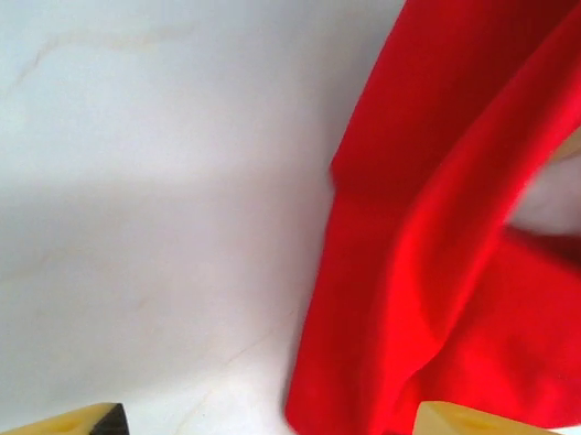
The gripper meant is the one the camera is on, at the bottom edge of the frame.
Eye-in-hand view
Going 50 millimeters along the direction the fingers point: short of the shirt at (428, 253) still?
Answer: Yep.
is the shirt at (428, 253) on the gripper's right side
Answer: Yep.
